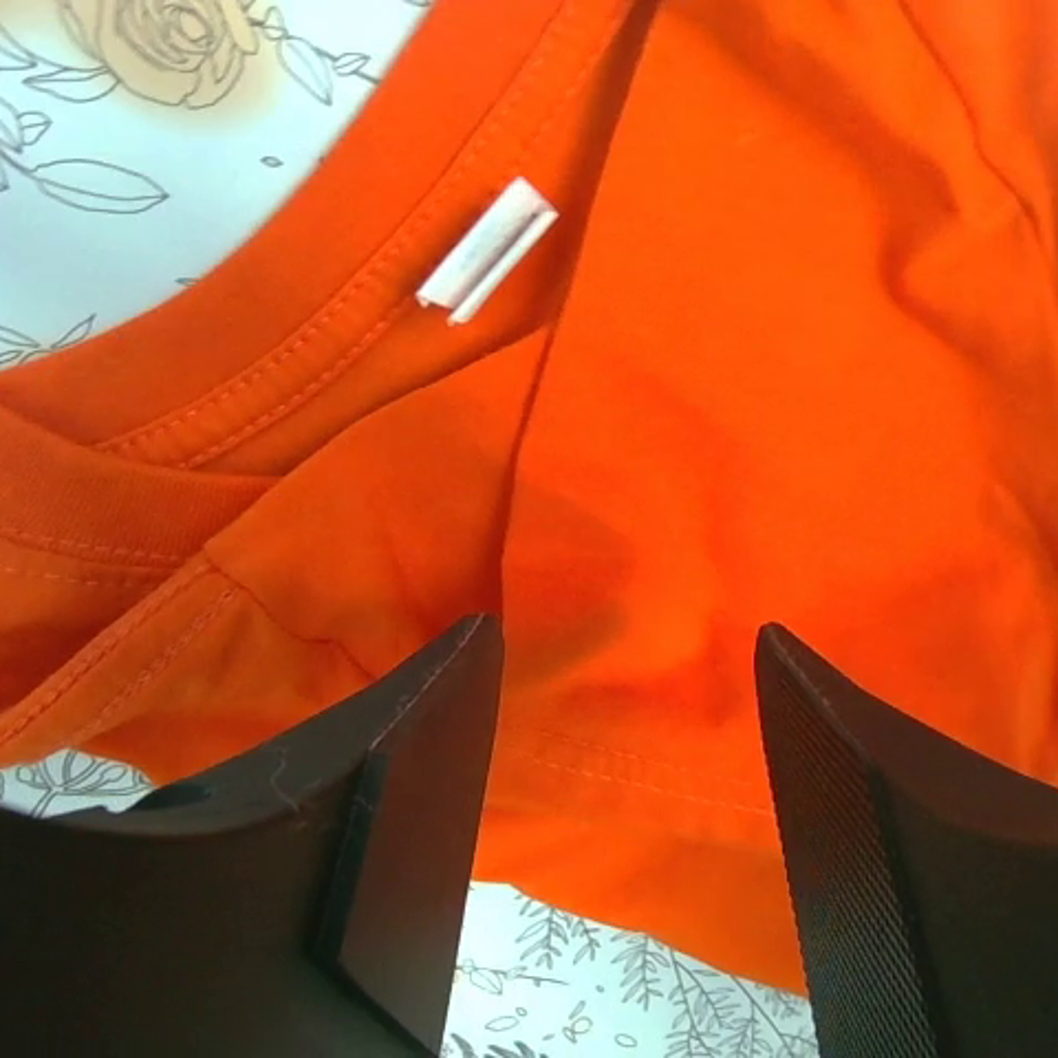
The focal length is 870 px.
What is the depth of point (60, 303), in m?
0.155
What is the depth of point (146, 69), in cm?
14.7
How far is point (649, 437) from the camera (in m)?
0.180
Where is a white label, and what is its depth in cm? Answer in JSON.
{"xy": [521, 214], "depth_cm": 15.7}
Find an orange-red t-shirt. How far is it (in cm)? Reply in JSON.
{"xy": [873, 362], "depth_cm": 18.8}
